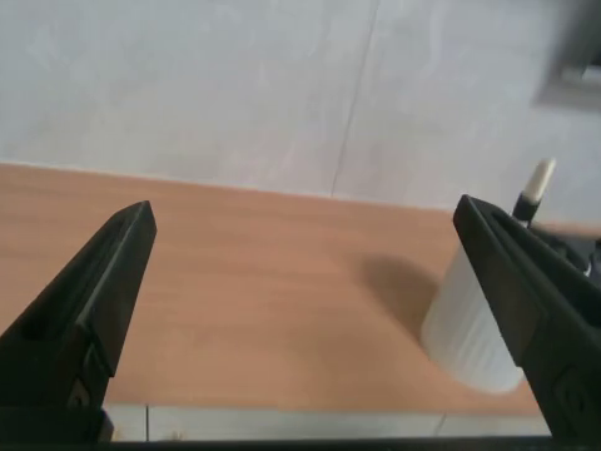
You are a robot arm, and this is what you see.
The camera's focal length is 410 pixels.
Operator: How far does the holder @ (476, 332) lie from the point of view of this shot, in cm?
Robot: Its depth is about 53.0 cm.
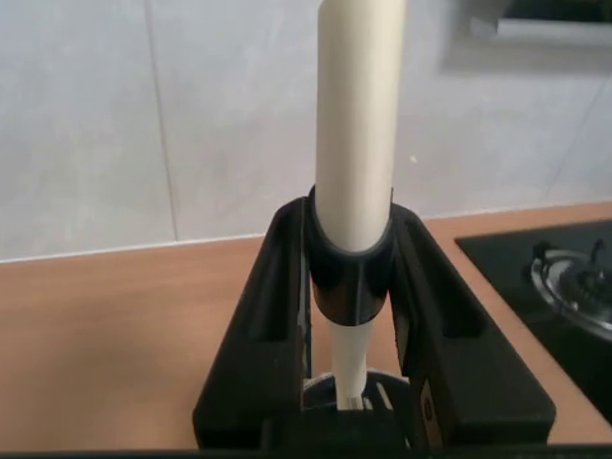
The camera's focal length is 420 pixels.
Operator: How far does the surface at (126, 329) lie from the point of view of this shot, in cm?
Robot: Its depth is about 53.3 cm.
